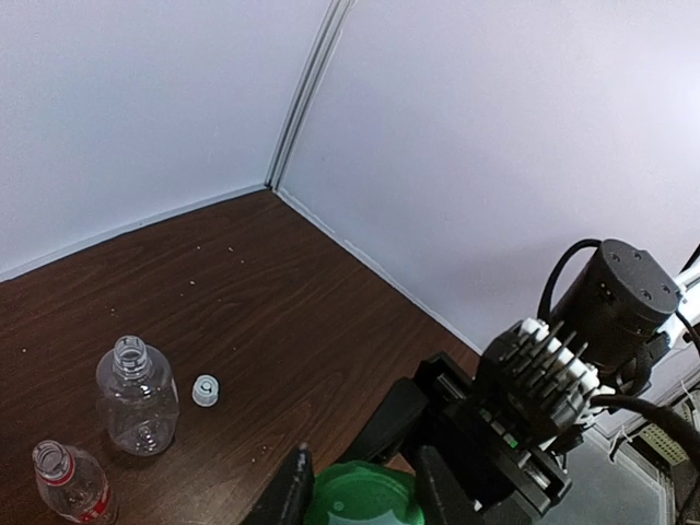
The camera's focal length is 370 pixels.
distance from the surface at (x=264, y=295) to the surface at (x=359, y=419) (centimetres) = 24.8
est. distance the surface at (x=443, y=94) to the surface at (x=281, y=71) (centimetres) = 32.5
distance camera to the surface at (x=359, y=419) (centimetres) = 48.3
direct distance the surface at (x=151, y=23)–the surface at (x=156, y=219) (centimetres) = 34.9
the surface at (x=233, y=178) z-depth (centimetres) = 75.9
